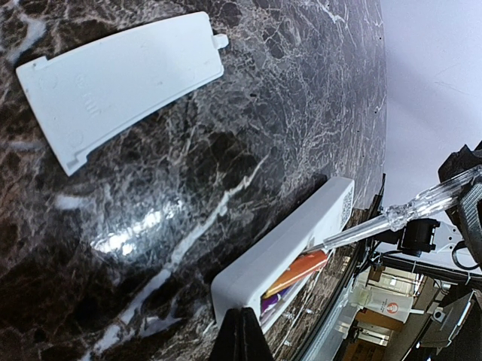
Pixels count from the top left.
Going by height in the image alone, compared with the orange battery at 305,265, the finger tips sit lower.
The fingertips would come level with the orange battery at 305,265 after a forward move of 0.028 m.
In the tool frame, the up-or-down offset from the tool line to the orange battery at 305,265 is 0.003 m up.
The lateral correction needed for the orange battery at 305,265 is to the right.
